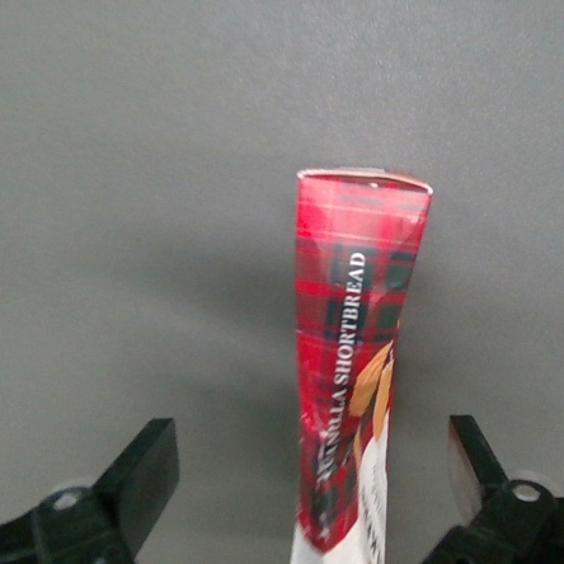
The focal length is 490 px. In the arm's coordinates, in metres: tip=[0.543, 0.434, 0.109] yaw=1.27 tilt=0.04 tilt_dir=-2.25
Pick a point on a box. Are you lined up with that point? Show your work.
Box: at (353, 362)
Going straight down, the gripper lands at: (308, 423)
Gap right in the picture ~ 0.015 m
Gap up in the picture ~ 0.022 m
Picture right, in the arm's axes = (cos(yaw), sin(yaw)) = (cos(1.27), sin(1.27)) = (0.296, 0.955)
Picture up, in the arm's axes = (-sin(yaw), cos(yaw)) = (-0.955, 0.296)
Move = gap right * picture right + gap up * picture up = 0.015 * (0.296, 0.955) + 0.022 * (-0.955, 0.296) = (-0.017, 0.021) m
New position = tip + move = (0.543, 0.434) + (-0.017, 0.021) = (0.526, 0.455) m
Length of the move = sqrt((-0.017)**2 + 0.021**2) = 0.027 m
Lined up (within 0.02 m)? 0.027 >= 0.02, so no
